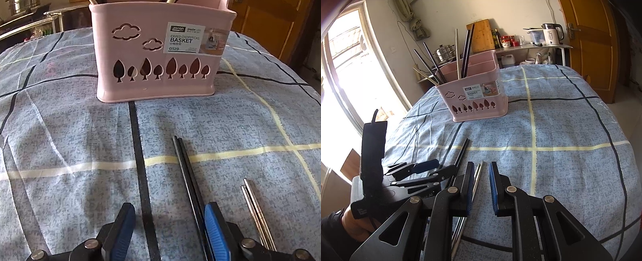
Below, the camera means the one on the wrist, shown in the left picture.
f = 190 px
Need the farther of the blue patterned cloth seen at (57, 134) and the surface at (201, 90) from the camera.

surface at (201, 90)

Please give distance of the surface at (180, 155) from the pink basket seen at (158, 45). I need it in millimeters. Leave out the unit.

109

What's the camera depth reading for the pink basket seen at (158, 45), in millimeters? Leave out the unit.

176

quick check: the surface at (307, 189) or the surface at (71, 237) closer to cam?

surface at (71, 237)

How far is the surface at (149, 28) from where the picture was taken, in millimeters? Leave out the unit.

161

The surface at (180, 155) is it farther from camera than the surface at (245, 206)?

Yes.

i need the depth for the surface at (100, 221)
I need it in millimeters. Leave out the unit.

112

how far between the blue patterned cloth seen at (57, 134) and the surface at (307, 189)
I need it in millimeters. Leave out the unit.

251

